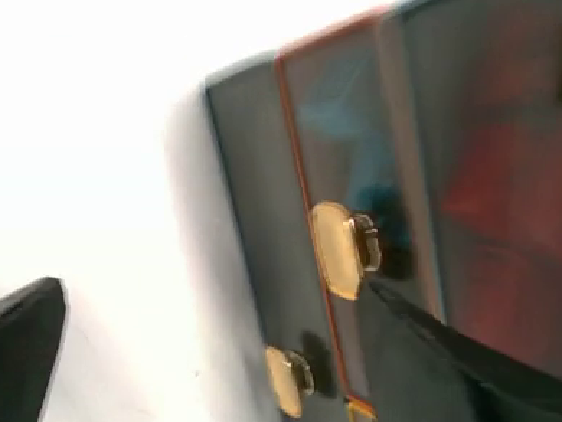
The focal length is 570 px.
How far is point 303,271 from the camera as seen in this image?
0.28 metres

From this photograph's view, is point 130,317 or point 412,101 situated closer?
point 412,101

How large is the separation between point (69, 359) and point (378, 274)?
0.17 metres

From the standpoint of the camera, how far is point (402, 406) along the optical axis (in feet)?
0.38

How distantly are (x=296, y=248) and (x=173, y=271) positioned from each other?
7.7 cm

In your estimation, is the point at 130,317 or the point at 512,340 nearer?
the point at 512,340

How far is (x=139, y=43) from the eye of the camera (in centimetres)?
29.8

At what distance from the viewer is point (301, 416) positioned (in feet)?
1.10

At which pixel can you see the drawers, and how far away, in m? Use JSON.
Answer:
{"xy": [493, 164], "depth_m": 0.165}

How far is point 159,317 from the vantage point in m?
0.31

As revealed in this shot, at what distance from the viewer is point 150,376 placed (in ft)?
1.01

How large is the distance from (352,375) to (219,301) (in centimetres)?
9.6

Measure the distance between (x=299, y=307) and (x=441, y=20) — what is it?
17.4cm

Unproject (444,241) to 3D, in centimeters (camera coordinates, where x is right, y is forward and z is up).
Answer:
(5.4, 19.1, -1.0)

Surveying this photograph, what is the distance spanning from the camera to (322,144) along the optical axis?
23.6 centimetres

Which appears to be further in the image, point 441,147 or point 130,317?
point 130,317

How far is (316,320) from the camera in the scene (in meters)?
0.29

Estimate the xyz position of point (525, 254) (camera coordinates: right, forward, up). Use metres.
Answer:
(0.069, 0.166, -0.012)
